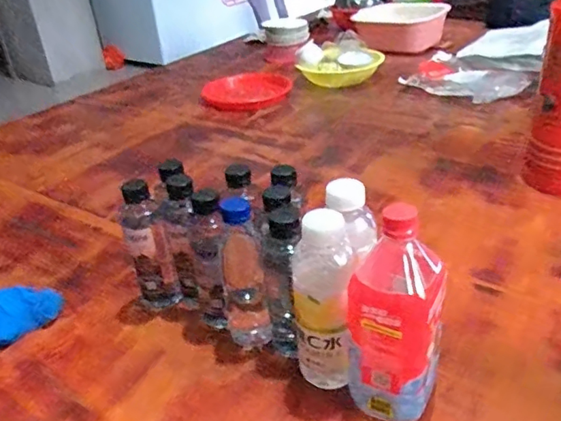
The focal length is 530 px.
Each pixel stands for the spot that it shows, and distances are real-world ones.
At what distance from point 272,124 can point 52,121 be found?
58.7 cm

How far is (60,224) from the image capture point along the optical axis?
90.0 centimetres

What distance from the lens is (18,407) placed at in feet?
1.90

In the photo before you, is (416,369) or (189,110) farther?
(189,110)

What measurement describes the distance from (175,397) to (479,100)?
0.98m

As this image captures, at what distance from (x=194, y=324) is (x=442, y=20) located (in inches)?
58.04

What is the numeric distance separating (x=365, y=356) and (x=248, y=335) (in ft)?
0.62

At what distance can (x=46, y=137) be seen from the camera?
1323mm

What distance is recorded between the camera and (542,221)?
0.78m

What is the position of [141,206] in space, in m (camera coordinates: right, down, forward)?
(-0.170, -0.005, 0.650)

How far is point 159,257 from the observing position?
67.1 centimetres

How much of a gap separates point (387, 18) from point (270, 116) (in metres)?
0.78

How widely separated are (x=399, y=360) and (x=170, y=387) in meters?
0.26

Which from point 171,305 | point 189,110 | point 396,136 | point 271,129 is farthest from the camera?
point 189,110

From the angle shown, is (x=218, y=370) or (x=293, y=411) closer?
(x=293, y=411)

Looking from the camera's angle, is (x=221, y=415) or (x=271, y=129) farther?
(x=271, y=129)

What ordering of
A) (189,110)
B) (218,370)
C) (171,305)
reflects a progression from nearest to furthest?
(218,370)
(171,305)
(189,110)

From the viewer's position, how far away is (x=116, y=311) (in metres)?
0.71

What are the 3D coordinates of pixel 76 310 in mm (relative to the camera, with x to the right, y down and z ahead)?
(-279, 137, 725)

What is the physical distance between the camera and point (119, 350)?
647mm

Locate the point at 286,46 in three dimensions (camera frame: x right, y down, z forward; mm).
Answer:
(20, -566, 1839)

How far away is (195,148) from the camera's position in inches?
47.94

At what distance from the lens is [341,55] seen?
4.846 feet
